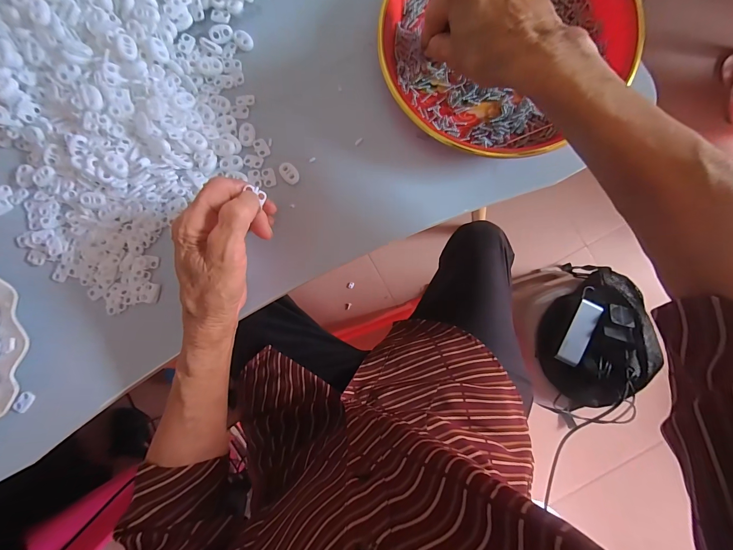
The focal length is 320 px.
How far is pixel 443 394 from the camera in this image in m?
0.41

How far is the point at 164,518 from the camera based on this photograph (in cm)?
26.6

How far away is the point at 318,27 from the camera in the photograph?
0.31 m

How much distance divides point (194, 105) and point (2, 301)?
0.24 m

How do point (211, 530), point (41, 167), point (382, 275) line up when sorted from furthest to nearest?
1. point (382, 275)
2. point (41, 167)
3. point (211, 530)

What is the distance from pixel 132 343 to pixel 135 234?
0.495 feet

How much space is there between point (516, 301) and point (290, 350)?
520 mm

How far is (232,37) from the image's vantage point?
31.2cm

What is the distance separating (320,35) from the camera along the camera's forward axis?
31.1 cm

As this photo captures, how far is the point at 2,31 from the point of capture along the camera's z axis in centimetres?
27.6

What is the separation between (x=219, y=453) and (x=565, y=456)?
1.27 metres

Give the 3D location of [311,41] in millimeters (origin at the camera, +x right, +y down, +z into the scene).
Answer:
(-53, -229, 311)

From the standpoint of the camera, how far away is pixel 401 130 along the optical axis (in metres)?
0.30

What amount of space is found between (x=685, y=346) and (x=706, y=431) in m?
0.06

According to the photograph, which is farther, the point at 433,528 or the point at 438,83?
the point at 438,83

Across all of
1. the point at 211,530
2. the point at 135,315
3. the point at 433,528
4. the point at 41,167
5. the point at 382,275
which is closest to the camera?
the point at 433,528

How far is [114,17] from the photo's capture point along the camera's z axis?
0.947ft

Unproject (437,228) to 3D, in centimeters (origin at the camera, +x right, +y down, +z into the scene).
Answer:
(21.0, -13.7, 93.8)

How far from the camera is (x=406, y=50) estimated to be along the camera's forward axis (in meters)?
0.30

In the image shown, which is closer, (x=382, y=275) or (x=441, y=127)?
(x=441, y=127)

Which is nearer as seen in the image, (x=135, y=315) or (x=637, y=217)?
(x=637, y=217)

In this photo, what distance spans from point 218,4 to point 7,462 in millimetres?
475

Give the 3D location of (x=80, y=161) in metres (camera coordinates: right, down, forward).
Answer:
(-0.259, -0.103, 0.289)
